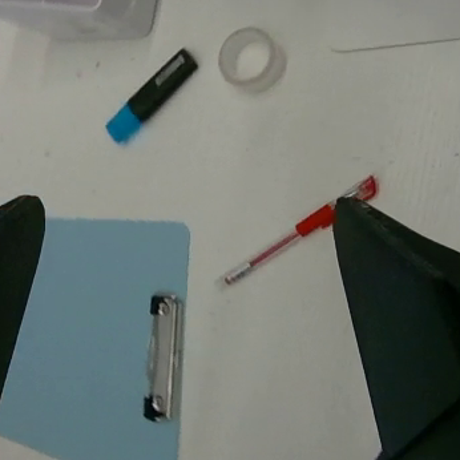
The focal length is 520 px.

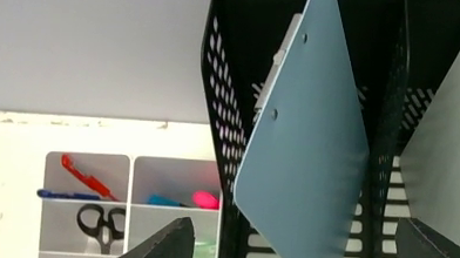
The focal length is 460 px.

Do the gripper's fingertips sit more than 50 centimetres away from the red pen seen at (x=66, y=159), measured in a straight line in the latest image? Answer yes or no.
no
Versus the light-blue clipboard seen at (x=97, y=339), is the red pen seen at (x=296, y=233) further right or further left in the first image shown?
right
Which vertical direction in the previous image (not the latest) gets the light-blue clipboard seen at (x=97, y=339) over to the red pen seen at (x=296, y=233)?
up
